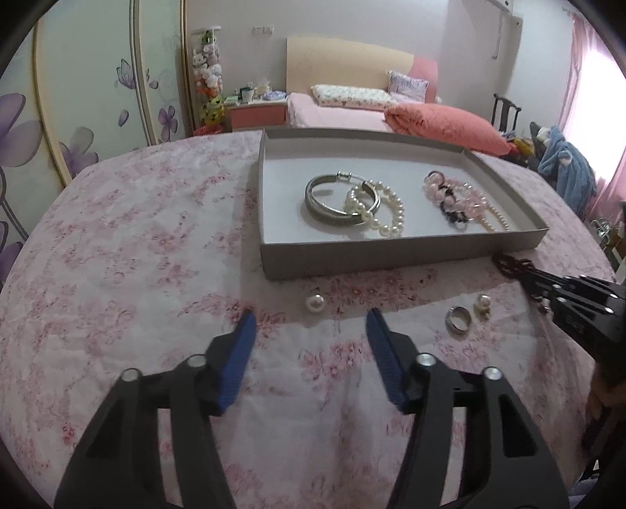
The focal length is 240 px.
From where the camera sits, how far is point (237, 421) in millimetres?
100

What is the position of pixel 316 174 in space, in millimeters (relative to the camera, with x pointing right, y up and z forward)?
(5, 90, 258)

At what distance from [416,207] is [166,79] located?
1891mm

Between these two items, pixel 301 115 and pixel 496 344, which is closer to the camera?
pixel 496 344

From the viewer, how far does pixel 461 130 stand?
98.6 cm

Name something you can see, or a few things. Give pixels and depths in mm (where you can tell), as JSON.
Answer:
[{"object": "pearl earring", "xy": [315, 302], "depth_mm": 148}, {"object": "white pearl bracelet", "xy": [382, 212]}, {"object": "silver bangle", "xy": [333, 198]}, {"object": "silver ring", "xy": [459, 319]}]

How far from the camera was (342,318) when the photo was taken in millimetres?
147

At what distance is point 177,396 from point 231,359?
0.084ft

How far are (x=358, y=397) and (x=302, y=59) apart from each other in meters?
2.23

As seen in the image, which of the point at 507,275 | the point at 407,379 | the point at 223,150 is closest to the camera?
the point at 407,379

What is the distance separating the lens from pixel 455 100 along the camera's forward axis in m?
1.91

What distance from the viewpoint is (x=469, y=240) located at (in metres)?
0.16

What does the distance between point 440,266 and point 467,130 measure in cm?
130.2

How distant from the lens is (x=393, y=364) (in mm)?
73

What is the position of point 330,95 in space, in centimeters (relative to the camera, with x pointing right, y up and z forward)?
(13.5, 118.4, 149.2)

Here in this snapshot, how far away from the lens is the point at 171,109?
1315mm

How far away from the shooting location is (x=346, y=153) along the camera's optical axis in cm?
29.6

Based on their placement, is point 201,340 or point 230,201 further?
point 230,201
